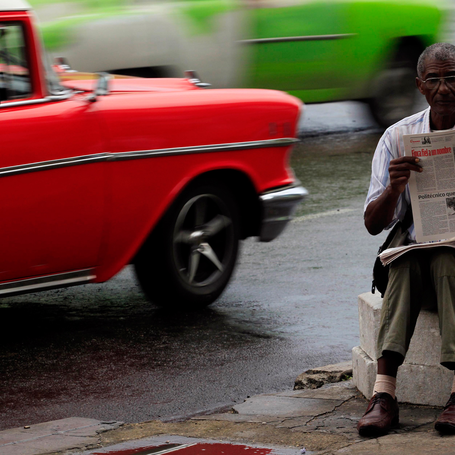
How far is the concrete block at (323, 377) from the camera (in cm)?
941.4
